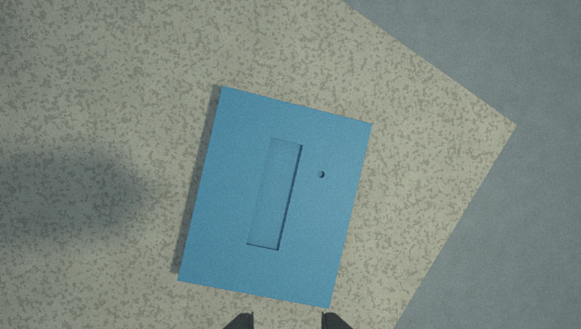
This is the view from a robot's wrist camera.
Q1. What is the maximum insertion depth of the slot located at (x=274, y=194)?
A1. 0.5 cm

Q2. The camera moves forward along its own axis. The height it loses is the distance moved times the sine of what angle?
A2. 84 degrees

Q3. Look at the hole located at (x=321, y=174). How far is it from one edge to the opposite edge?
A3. 0.8 cm

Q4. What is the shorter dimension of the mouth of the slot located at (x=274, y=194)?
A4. 3.5 cm

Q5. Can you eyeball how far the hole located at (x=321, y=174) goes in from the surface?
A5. 0.5 cm

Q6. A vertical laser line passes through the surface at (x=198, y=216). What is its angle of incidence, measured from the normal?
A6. 0 degrees

